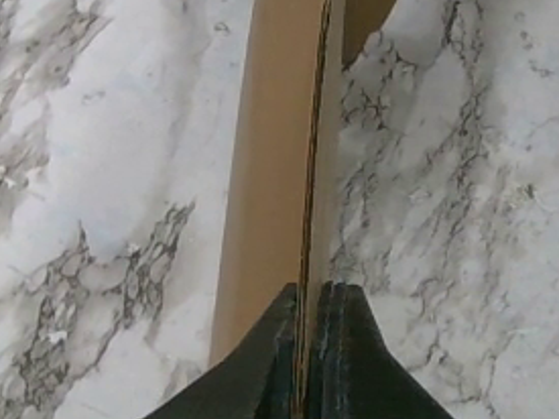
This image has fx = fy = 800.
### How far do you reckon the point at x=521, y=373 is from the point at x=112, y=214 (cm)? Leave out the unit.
21.9

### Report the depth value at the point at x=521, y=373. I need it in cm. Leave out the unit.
37.5

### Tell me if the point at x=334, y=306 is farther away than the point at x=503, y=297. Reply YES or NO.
NO

